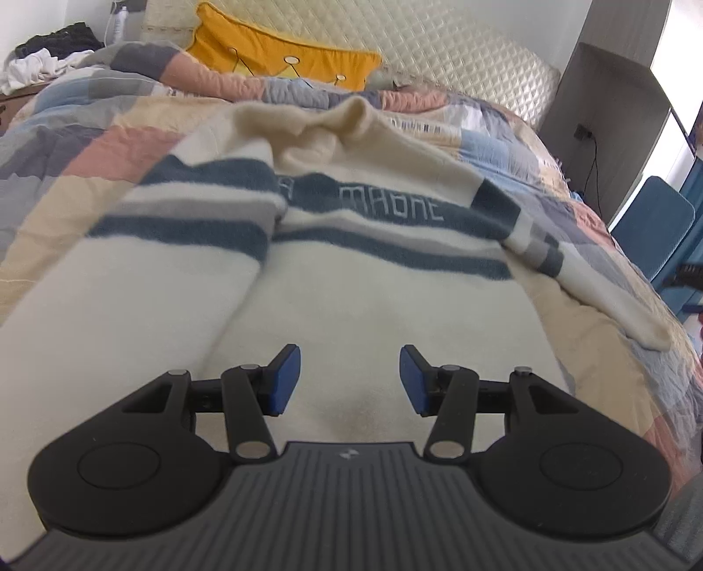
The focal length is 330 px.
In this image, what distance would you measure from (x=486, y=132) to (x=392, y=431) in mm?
1019

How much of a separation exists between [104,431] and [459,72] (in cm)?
146.0

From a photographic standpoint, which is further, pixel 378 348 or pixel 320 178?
pixel 320 178

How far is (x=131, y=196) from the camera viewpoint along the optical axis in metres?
0.26

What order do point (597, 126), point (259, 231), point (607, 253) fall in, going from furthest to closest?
point (597, 126) → point (607, 253) → point (259, 231)

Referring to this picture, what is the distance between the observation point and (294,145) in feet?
1.53

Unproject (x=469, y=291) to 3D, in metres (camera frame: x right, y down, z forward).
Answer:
(0.120, 0.014, 0.322)

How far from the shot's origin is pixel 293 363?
0.13 m

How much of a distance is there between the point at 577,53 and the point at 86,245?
2.00 metres

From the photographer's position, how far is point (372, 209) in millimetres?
402

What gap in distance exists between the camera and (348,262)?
28.7 cm

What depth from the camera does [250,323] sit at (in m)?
0.21

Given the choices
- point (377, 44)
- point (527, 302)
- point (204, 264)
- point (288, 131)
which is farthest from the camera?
point (377, 44)

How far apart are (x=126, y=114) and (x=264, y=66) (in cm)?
48.7

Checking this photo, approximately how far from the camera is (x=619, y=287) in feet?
1.82

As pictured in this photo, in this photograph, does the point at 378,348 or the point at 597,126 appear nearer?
the point at 378,348

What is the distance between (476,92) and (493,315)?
50.01 inches

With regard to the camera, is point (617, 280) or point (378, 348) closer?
point (378, 348)

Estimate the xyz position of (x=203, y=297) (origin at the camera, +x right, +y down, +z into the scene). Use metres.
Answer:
(-0.092, 0.012, 0.191)

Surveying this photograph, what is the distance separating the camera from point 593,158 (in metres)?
1.39

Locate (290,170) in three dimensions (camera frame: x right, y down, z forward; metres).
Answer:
(-0.082, -0.146, 0.428)

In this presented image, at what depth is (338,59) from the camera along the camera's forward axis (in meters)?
0.91

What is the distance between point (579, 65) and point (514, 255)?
5.248 ft
